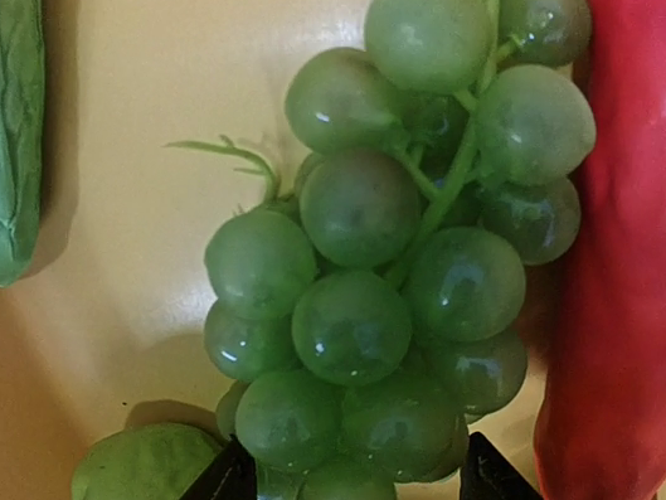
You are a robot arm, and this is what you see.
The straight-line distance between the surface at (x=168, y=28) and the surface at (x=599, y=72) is 4 inches.
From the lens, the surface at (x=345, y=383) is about 3 inches away.
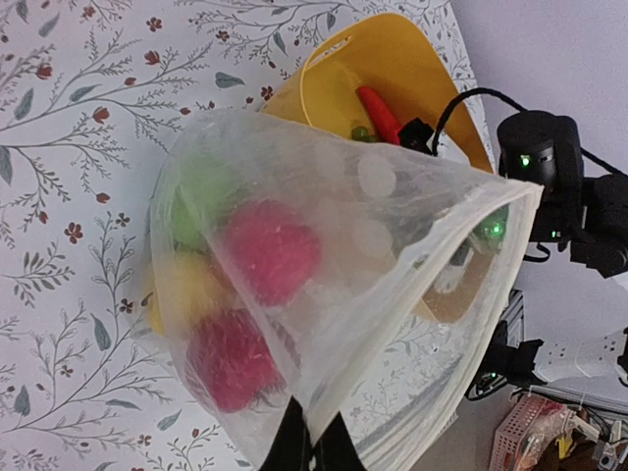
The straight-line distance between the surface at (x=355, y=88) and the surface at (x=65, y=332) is 16 inches.
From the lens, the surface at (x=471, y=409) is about 23 inches away.
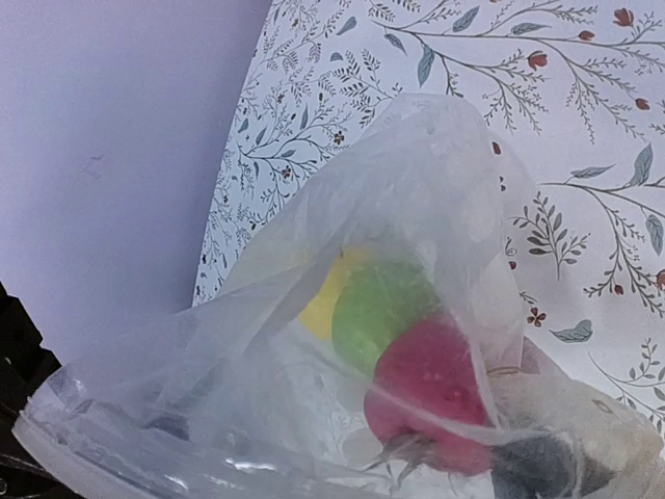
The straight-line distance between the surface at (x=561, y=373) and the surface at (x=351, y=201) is 8 inches.
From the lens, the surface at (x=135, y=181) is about 20 inches away.
